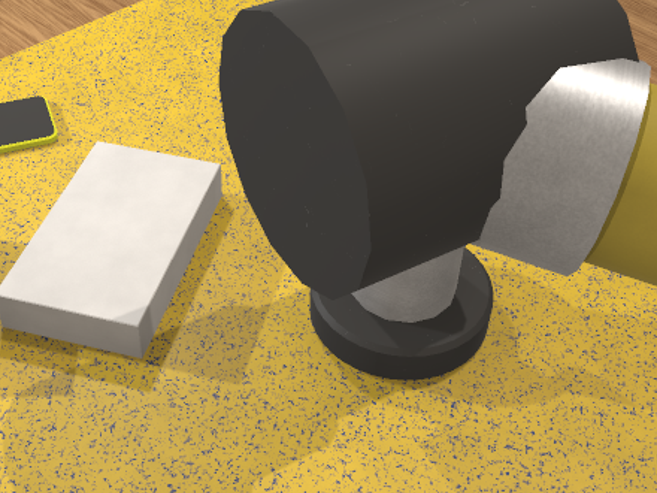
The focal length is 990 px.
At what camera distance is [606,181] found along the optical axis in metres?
0.326

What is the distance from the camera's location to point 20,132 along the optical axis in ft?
3.009

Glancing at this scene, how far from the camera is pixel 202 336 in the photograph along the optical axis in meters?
0.758

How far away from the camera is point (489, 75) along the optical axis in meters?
0.321

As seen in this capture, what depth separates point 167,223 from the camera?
0.794 m

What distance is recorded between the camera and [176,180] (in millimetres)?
832

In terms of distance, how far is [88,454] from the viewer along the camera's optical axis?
677 millimetres

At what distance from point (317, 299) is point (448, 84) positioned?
1.456ft

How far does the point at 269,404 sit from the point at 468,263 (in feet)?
0.630

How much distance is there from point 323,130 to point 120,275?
0.465 metres

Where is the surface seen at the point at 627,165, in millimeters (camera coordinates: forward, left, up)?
(332, -99, 27)

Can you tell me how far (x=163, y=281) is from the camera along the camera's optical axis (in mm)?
754

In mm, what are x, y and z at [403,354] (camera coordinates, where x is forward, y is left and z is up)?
(713, -54, -77)
